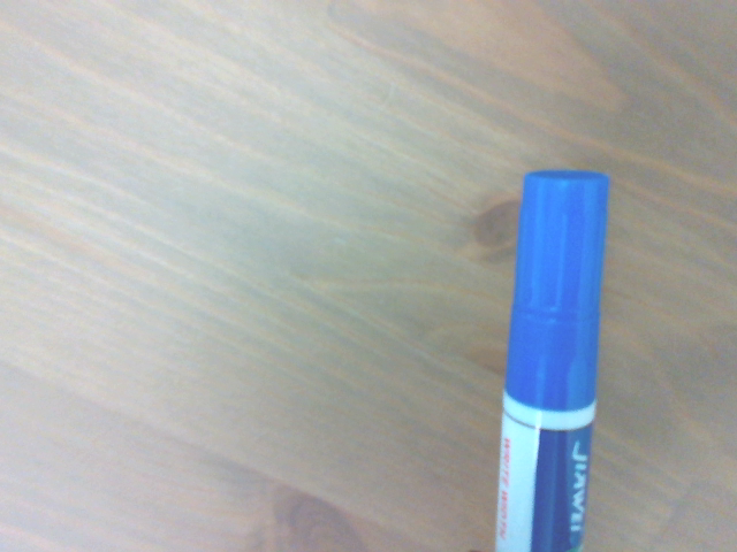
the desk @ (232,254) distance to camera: 14.4 cm.
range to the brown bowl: No brown bowl in this image.
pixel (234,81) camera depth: 13.4 cm.
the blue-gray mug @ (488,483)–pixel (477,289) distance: No blue-gray mug visible.
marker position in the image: (553,381)
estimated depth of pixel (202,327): 14.7 cm.
